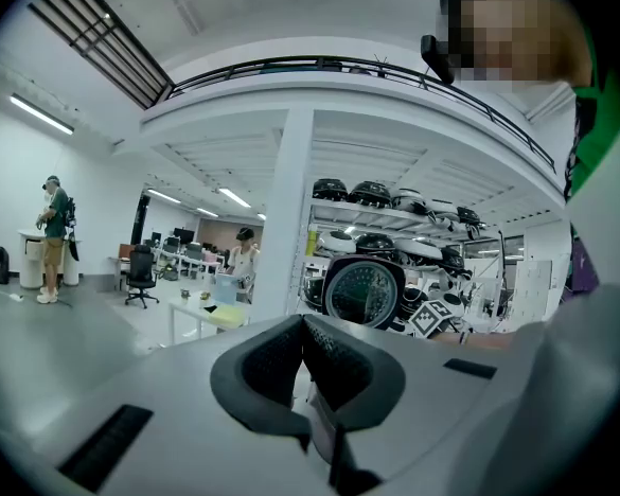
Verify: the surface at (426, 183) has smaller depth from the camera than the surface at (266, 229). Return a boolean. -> false
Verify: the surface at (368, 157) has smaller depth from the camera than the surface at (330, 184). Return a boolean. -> false
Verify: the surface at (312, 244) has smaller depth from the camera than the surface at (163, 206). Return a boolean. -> true
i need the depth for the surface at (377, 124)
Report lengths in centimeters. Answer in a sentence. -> I'd estimate 113.9 cm.
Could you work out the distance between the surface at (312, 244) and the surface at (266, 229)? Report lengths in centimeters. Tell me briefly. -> Best guess: 34.9 cm.
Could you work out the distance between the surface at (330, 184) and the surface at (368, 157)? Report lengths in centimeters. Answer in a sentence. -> They're about 140.7 cm apart.
